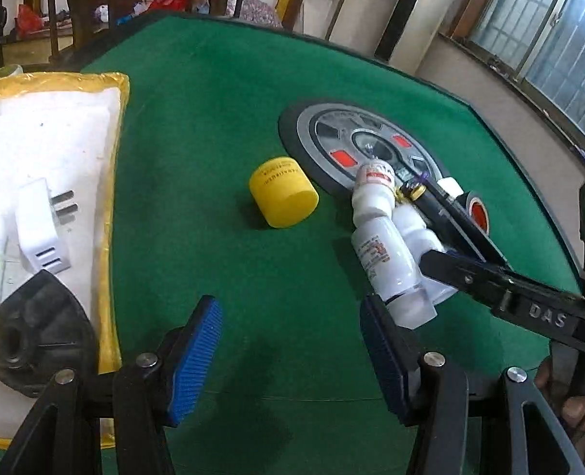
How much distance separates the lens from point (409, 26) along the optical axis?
141.8 centimetres

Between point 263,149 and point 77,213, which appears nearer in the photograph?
point 77,213

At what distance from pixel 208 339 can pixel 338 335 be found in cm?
9.9

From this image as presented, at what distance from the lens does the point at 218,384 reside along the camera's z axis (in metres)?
0.14

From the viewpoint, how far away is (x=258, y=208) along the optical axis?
0.718 ft

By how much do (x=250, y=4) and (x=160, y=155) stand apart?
6.154ft

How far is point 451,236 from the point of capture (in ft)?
0.73

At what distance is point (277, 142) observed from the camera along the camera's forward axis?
0.28m

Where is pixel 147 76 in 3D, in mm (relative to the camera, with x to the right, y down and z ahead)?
(-178, -195, 295)

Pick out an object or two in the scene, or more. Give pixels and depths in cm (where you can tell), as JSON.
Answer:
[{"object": "white plug adapter", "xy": [39, 236], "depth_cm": 11.3}, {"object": "white foam tray", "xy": [29, 134]}]

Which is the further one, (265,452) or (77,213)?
(77,213)

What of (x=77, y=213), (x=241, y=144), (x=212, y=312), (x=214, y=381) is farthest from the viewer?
(x=241, y=144)

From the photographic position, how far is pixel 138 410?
0.179ft

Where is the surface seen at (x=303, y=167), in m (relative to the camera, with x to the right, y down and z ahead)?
(0.010, -0.062, 0.261)

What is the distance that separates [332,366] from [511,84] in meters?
1.67

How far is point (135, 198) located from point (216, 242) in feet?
0.23

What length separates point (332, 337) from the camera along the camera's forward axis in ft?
0.57

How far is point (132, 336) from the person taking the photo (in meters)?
0.14
